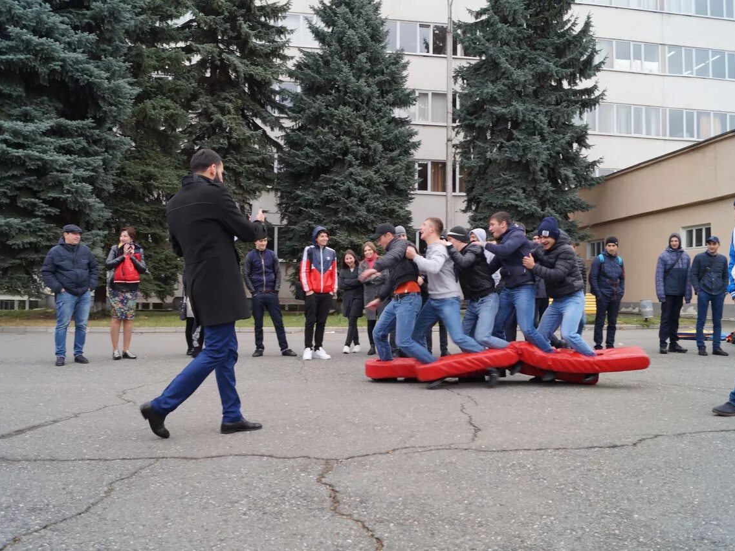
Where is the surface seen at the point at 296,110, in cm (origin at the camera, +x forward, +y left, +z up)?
(2593, 284, 657)

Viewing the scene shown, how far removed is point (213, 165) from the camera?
549 cm

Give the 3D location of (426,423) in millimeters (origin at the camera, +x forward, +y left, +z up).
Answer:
(5646, -509, -1284)

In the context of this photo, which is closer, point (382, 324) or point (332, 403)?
point (332, 403)

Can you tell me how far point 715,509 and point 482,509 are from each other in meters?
1.28

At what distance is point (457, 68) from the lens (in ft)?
88.4

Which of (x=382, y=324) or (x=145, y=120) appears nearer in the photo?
(x=382, y=324)

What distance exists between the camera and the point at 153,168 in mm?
22393

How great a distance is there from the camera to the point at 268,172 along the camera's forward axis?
2588cm

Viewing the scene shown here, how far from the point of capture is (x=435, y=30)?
32369mm

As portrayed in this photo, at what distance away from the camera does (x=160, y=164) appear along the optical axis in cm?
2283

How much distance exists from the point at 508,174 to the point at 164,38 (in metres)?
13.6

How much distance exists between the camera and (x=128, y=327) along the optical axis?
35.6ft

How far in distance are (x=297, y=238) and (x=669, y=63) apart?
898 inches

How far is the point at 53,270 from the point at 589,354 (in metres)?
7.79

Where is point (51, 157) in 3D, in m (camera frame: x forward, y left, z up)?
(18.13, 8.70, 3.25)

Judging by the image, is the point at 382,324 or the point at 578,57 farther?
the point at 578,57

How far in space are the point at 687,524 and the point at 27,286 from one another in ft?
62.6

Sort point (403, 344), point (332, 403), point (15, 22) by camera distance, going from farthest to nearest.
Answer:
point (15, 22), point (403, 344), point (332, 403)

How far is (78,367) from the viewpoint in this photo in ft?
31.8

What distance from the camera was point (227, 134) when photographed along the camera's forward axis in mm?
24549

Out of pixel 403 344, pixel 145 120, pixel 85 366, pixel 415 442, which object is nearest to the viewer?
pixel 415 442

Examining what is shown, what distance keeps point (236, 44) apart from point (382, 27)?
5815 mm
